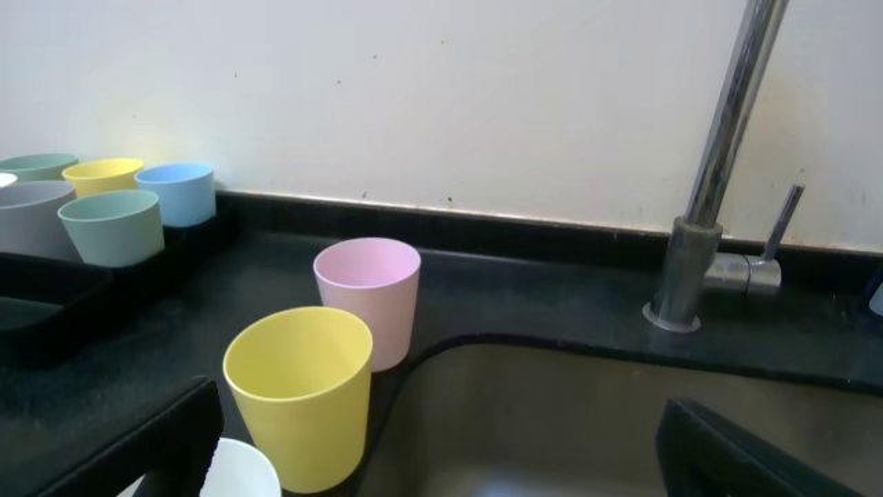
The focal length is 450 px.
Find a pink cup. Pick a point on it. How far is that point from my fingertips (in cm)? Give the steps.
Where the fingertips would meet: at (440, 392), depth ≈ 9.9 cm
Pink cup: at (366, 268), depth ≈ 36.0 cm
Forward = object depth - fingertip depth = 36.0 - 9.9 = 26.1 cm
Right of the fingertips ≈ -5.8 cm
Down from the fingertips ≈ -1.8 cm
Distance = sqrt(forward^2 + right^2 + down^2) = sqrt(26.1^2 + (-5.8)^2 + (-1.8)^2) = 26.8 cm
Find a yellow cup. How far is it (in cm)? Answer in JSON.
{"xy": [298, 356], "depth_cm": 27.6}
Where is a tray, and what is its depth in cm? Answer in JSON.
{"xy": [50, 283], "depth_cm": 40.4}
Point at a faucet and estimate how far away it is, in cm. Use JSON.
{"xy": [697, 268], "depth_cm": 37.6}
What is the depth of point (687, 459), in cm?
8.6
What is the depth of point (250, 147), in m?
0.532
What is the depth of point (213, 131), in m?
0.533
